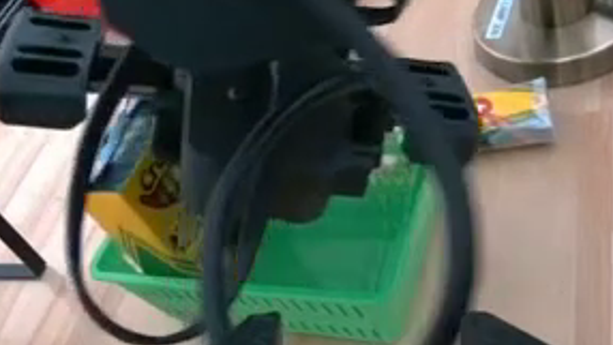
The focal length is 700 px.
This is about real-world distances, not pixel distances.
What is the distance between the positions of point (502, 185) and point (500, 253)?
0.140 feet

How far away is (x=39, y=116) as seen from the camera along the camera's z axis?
242 millimetres

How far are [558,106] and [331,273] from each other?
152 millimetres

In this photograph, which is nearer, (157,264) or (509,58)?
(157,264)

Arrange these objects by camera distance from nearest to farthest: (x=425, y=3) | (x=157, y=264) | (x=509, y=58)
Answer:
(x=157, y=264)
(x=509, y=58)
(x=425, y=3)

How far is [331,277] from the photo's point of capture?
1.140 feet

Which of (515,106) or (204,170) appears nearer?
(204,170)

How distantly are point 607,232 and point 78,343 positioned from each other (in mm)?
279

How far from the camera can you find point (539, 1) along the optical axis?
386 mm

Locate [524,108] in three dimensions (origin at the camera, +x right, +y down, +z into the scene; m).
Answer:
(0.111, -0.032, 0.356)

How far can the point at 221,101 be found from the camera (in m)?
0.201

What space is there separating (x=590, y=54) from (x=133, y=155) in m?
0.244

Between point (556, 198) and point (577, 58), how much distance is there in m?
0.089

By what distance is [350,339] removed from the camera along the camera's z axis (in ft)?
1.028

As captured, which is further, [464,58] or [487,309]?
[464,58]

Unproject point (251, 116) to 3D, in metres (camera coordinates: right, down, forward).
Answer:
(-0.016, -0.016, 0.202)

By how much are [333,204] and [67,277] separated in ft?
0.569

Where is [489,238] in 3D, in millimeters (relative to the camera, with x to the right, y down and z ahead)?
(87, 32, 329)

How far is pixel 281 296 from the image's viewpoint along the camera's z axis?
0.291 meters

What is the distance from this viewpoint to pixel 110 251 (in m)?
0.329

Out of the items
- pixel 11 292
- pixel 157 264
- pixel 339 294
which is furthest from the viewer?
pixel 11 292

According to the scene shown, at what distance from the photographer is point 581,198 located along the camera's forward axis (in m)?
0.327

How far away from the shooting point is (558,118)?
1.206 feet
